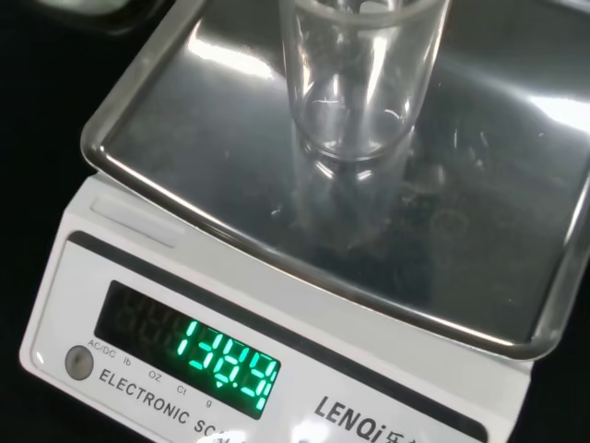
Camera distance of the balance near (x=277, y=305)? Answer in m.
0.215 m.
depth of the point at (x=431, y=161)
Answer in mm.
Maybe 220 mm.
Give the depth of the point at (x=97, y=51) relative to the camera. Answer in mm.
That's 302 mm.
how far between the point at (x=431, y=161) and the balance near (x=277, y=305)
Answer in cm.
Straight line: 8.2 cm.
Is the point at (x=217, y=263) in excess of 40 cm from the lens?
No.
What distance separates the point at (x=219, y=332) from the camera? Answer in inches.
About 8.6 in from the camera.
